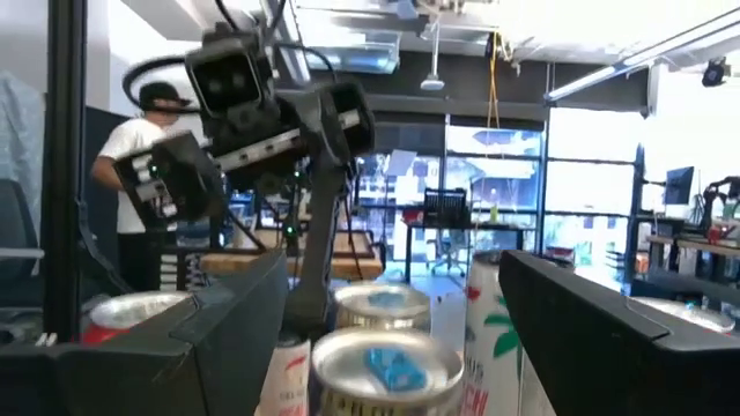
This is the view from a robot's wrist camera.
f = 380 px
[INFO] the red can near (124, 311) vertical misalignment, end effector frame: Down 0.062 meters
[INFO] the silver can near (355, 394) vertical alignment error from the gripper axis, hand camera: Down 0.040 meters
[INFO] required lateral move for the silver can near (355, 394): Left
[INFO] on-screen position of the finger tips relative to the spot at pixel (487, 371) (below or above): Above
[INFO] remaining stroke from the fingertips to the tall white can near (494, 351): 0.055 meters
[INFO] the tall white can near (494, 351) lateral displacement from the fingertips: Right 0.054 meters
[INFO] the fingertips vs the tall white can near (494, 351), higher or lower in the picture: Higher
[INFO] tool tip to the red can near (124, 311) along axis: 0.061 meters
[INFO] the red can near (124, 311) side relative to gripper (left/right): Left
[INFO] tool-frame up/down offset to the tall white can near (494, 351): Down 0.081 meters
